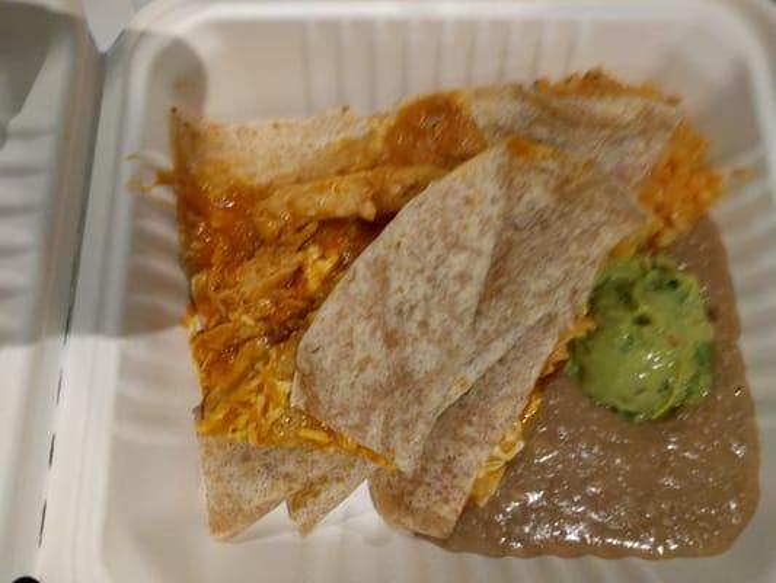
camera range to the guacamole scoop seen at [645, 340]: 33 cm
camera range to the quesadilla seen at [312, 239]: 33 cm
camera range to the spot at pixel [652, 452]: 33 cm
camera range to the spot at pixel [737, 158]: 34 cm
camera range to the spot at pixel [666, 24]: 34 cm
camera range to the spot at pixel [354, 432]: 30 cm
